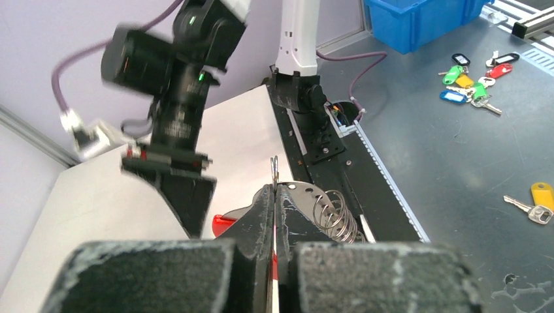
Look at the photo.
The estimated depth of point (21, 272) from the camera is 648 millimeters.
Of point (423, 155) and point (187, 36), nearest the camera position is point (187, 36).
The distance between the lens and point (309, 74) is 490 millimeters.
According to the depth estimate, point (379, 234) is 422 millimeters from the camera.
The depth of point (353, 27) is 786 millimeters.
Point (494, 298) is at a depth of 331 millimeters.
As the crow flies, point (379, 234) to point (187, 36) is 378 millimeters.
